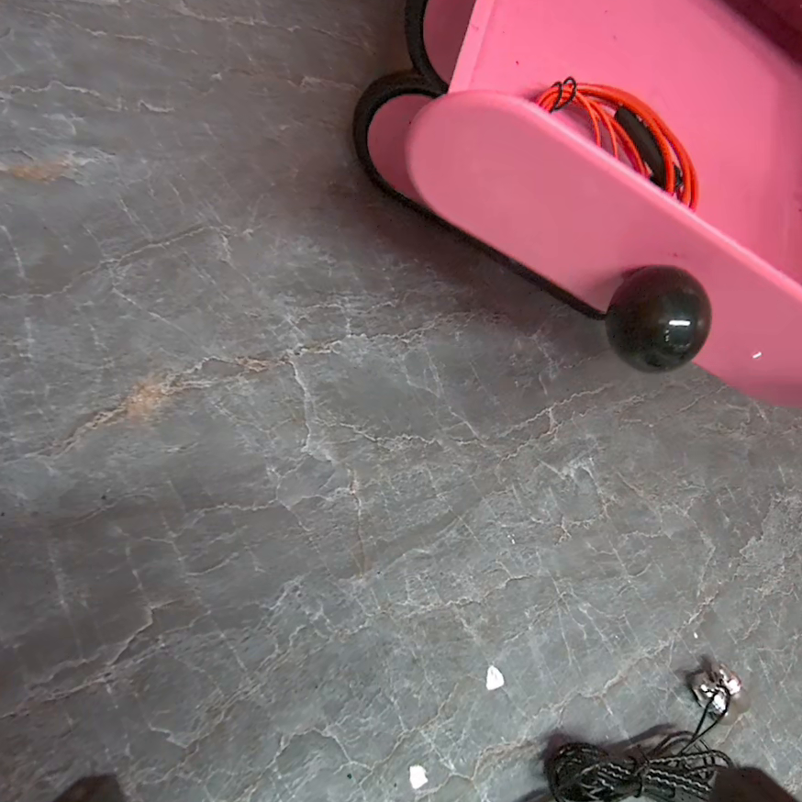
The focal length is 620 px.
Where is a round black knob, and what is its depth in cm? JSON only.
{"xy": [661, 312], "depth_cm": 18.0}
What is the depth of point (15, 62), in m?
0.259
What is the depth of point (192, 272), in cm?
25.9
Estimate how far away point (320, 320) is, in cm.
28.0
